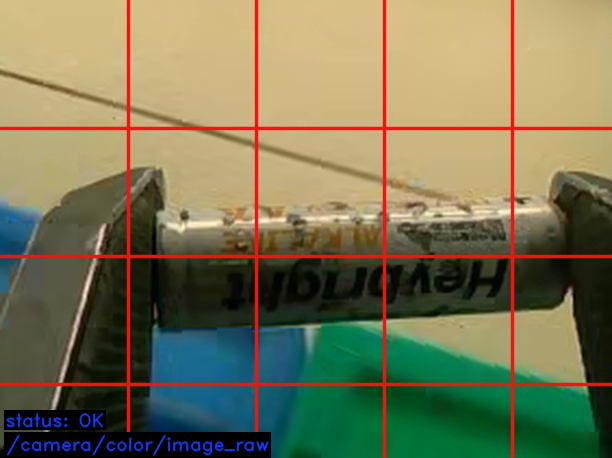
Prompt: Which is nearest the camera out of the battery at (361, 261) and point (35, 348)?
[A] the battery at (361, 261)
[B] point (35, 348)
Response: B

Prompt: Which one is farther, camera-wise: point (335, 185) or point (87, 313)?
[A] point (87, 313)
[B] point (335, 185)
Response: B

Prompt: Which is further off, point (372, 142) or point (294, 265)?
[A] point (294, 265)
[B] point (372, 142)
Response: B

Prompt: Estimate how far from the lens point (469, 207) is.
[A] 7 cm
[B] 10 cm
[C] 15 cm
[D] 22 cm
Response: B

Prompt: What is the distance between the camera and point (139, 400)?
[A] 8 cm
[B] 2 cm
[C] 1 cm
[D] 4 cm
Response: A

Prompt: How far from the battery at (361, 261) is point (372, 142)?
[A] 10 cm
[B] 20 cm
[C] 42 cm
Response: B

